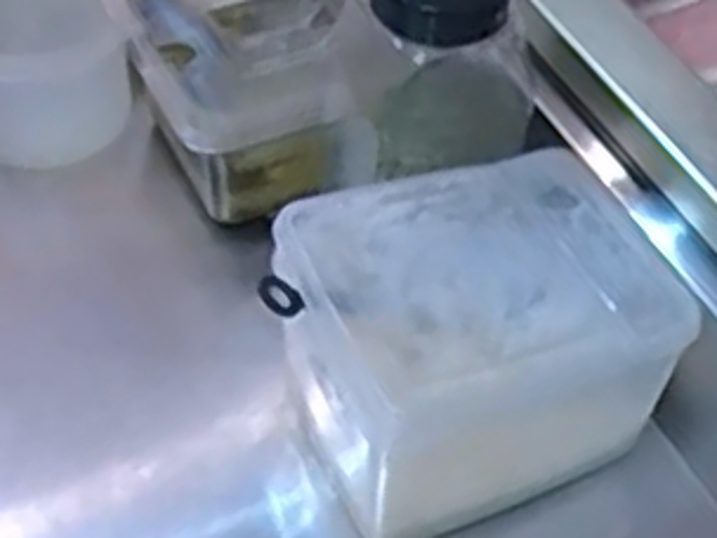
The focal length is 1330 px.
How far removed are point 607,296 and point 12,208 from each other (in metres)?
0.36

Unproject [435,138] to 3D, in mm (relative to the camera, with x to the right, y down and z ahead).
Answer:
(37, -64, 645)

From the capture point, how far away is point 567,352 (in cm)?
55.9

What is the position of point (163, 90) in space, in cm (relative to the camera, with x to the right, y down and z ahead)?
(-10.0, -9.2, 68.3)

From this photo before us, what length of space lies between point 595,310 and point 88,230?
32.7cm

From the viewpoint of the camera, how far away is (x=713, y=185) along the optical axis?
572 mm

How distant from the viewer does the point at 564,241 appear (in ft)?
1.98

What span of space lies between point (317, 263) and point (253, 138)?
0.376 ft

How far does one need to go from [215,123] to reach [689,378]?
262mm

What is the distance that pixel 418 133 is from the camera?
0.65 metres

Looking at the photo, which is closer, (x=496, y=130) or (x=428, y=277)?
(x=428, y=277)

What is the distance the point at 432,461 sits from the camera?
1.856ft

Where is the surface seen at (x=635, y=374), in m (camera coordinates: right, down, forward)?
(0.119, 0.045, 0.579)

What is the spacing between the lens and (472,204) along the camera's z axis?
0.61 metres

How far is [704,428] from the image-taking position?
63.6cm

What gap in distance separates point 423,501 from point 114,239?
276 millimetres

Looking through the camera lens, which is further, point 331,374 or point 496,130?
point 496,130

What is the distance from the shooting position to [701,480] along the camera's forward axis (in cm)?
63.5

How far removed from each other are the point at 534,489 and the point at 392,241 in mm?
139

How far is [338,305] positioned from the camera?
1.857 feet
